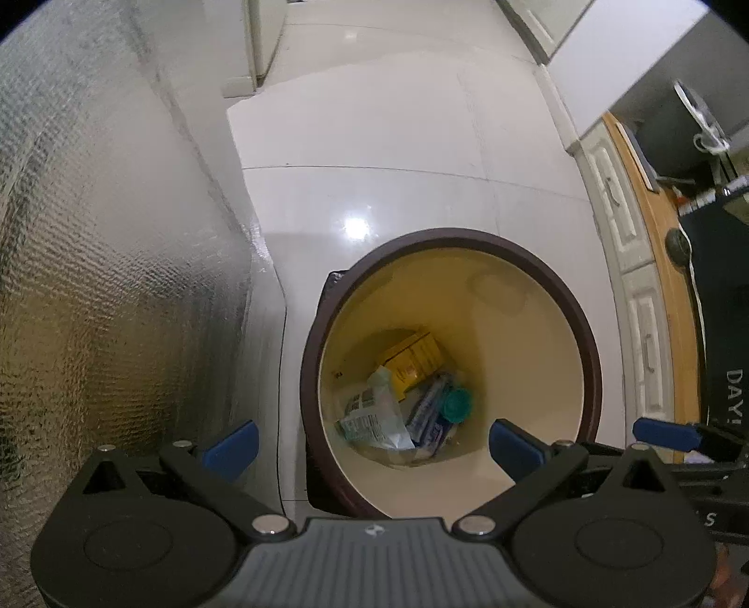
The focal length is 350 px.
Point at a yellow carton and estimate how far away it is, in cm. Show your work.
Pixel: (414, 358)
Edge pixels: (400, 342), (423, 380)
Apparent size = sqrt((423 - 400)**2 + (380 - 342)**2) = 44 px
Physical size ~ 6.0 cm
Distance from the camera = focal length * physical size / apparent size = 350 * 6.0 / 44 = 47.7 cm
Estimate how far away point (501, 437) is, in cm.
12.3
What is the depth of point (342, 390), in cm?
47.7
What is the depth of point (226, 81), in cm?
74.4
